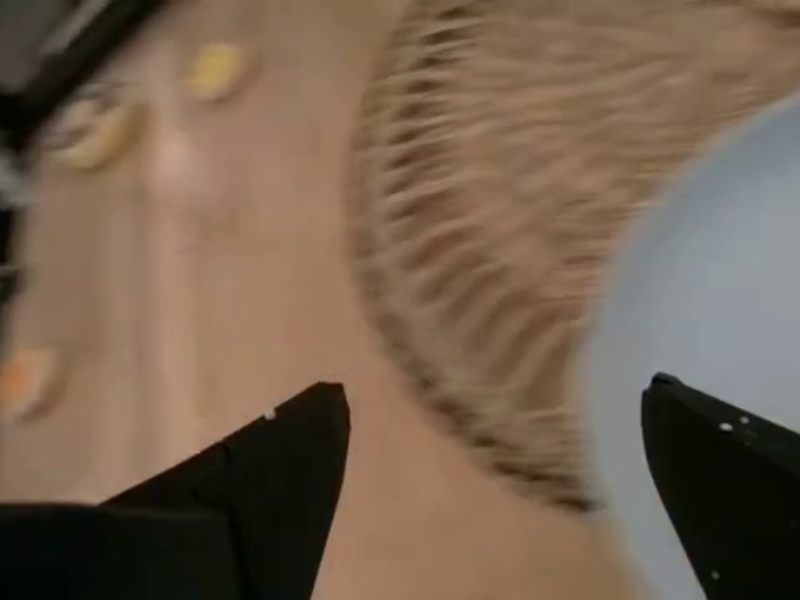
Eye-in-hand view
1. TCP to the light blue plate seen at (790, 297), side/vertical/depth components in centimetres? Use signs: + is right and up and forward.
9.2, 0.2, 5.3
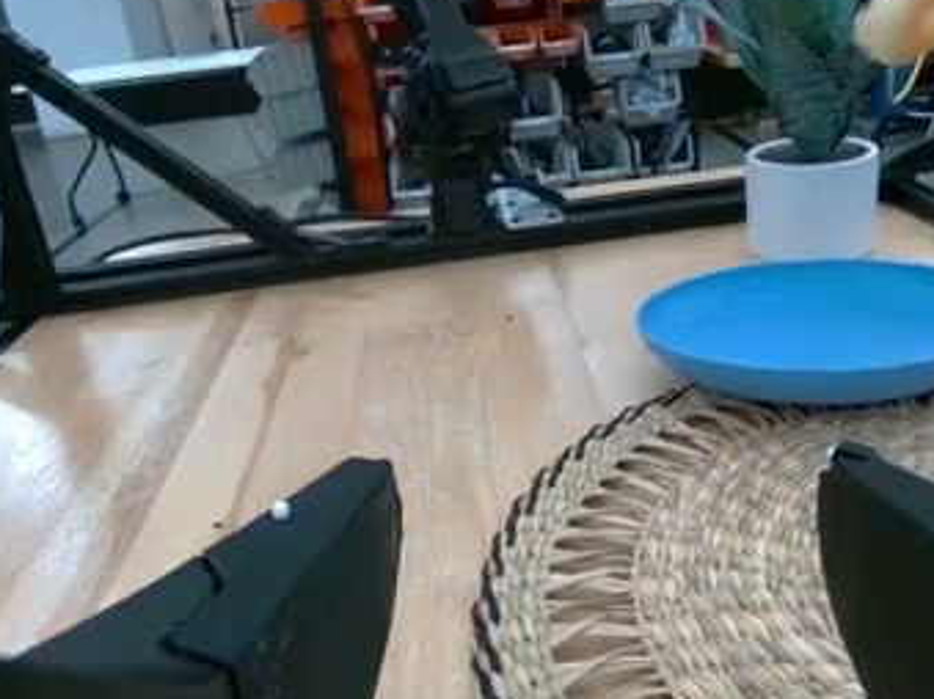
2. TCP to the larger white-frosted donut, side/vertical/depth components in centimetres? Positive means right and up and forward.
18.0, 4.6, 36.8
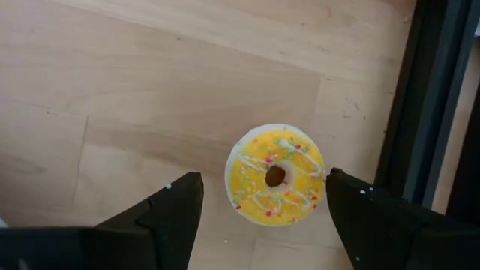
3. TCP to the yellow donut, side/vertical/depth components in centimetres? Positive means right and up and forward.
0.5, 0.0, 0.8
